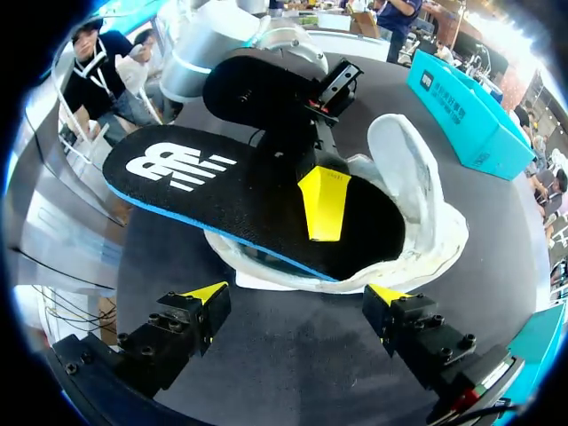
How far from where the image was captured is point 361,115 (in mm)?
314

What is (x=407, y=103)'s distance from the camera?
0.350m

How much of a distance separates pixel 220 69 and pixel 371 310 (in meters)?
0.190

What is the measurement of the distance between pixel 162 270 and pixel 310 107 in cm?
25.5

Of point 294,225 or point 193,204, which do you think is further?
point 294,225

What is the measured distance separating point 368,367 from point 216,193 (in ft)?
0.751

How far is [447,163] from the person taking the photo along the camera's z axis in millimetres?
268

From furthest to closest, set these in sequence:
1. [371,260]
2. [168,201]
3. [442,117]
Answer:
[442,117] → [371,260] → [168,201]

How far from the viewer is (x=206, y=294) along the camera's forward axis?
3.41 inches

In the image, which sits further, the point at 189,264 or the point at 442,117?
the point at 442,117

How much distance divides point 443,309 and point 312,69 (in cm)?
31.6

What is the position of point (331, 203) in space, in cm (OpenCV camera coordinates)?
(1.9, -0.8, 10.3)

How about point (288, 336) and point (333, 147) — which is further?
point (288, 336)

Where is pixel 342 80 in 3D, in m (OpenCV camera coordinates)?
(0.031, -0.095, 0.100)

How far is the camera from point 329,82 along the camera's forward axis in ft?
0.345

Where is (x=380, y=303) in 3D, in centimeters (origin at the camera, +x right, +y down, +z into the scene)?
(4.3, 4.3, 8.1)

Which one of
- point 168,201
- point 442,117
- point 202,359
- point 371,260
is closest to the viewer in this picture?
point 168,201

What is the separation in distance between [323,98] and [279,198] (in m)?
0.084

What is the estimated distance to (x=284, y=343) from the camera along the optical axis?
0.550 feet

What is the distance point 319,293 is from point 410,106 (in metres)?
0.478

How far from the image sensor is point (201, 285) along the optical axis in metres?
0.193

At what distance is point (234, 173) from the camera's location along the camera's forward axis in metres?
0.090

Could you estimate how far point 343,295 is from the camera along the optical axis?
18.8 centimetres
